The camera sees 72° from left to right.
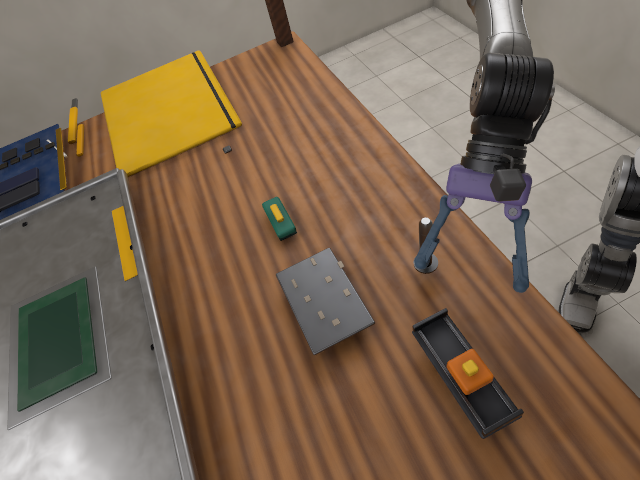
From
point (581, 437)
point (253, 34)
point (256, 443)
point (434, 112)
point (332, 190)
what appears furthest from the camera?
point (253, 34)

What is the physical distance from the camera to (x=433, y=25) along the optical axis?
2879 millimetres

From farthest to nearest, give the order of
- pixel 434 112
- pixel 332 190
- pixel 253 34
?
pixel 253 34 > pixel 434 112 > pixel 332 190

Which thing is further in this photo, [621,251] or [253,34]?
[253,34]

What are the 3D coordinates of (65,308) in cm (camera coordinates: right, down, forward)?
(-59.0, 15.9, 101.4)

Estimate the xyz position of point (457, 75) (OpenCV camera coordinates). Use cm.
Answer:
(79.4, -94.9, 252.5)

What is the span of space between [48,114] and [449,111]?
2.238 m

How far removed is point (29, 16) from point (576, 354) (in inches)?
104.23

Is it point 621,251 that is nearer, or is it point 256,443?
point 256,443

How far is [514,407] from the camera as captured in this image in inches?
28.84

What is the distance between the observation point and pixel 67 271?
109.8 cm

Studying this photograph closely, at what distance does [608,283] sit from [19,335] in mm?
1538

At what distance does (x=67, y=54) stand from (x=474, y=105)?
251.1cm

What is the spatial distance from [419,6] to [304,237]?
2.562 m

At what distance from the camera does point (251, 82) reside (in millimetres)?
1549

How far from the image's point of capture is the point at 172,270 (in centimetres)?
111.1

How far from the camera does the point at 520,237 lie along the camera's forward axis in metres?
0.493

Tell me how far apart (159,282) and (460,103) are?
1930 millimetres

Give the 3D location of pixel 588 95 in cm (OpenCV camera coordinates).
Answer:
(132.9, -71.5, 216.6)

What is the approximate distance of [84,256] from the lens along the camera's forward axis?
1.118 metres

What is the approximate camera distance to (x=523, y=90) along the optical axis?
445 mm

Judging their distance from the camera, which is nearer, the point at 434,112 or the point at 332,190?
the point at 332,190

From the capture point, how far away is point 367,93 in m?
2.589
